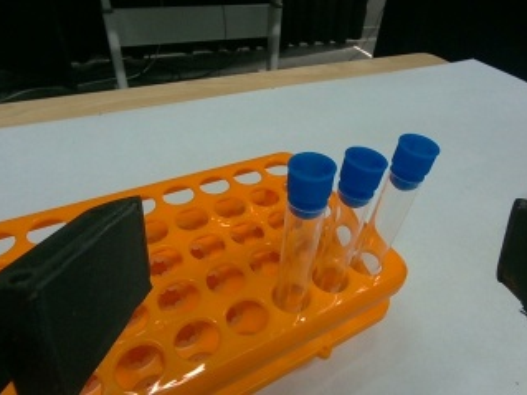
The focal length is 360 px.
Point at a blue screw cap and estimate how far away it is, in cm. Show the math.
Position in the image: (365, 164)
Endpoints: (344, 202), (371, 149)
Apparent size = √((371 − 344)² + (202 − 149)²) = 59 px
Real size ≈ 2.3 cm
Distance = focal length × real size ÷ apparent size = 360 × 2.3 ÷ 59 = 14.0 cm
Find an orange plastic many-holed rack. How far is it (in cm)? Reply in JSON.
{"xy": [210, 341], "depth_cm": 14.7}
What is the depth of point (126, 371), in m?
0.14
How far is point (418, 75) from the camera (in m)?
0.54
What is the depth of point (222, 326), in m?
0.15
